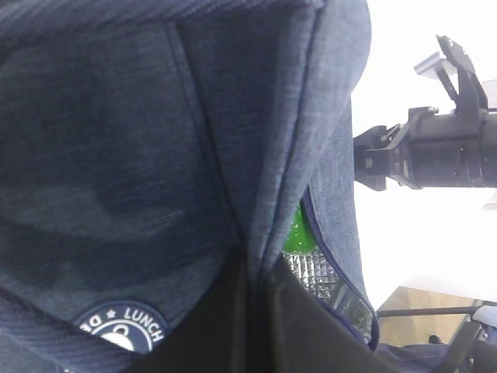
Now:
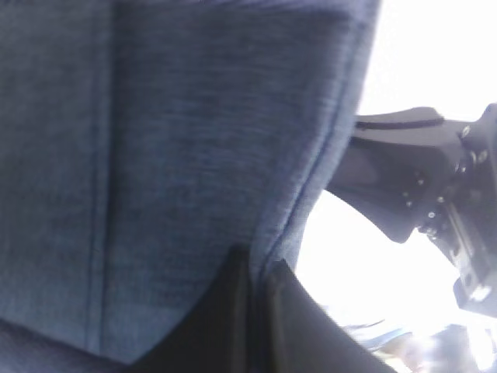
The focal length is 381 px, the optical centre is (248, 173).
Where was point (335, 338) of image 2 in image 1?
on the gripper
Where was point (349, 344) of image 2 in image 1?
on the gripper
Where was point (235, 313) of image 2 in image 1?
on the gripper
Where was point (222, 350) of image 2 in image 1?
on the gripper
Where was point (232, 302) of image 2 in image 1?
on the gripper
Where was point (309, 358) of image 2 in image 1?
on the gripper
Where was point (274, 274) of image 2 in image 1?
on the gripper
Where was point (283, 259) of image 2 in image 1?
on the gripper
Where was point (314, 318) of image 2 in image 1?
on the gripper
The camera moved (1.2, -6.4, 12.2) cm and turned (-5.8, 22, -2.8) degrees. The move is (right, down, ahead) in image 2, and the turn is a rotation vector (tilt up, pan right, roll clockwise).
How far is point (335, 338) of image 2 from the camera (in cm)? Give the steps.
Same point in image 1: it moves with the camera, so can't triangulate
Depth: about 7.1 cm
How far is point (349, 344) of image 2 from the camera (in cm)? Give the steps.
Same point in image 1: it moves with the camera, so can't triangulate
Depth: about 6.9 cm
